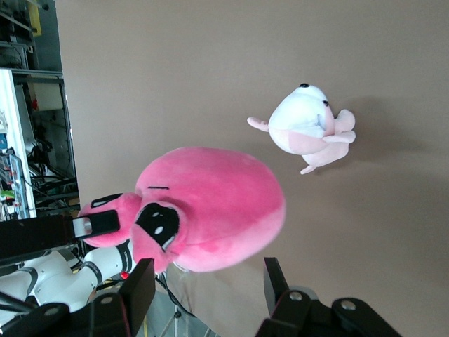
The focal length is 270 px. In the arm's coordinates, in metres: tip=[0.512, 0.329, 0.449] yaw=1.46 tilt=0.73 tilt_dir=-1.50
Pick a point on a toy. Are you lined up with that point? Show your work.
Toy: pixel (218, 203)
Where the gripper would land if lowered straight down: (381, 156)
Offset right in the picture ≈ -0.052 m
Offset up in the picture ≈ 0.009 m, after correcting for the viewing angle (in raw pixels, the point is below the landing spot)
Picture right, in the arm's axes = (cos(yaw), sin(yaw)) = (cos(1.46), sin(1.46)) = (0.111, 0.994)
Picture up, in the arm's axes = (-sin(yaw), cos(yaw)) = (-0.994, 0.111)
Move = offset right × picture right + offset up × picture up = -0.052 × (0.111, 0.994) + 0.009 × (-0.994, 0.111) = (-0.015, -0.051) m
New position = tip + move = (0.512, 0.329) + (-0.015, -0.051) = (0.497, 0.278) m
Length of the move = √((-0.015)² + (-0.051)²) = 0.053 m
Lined up (within 0.02 m)? 0.053 ≥ 0.02, so no
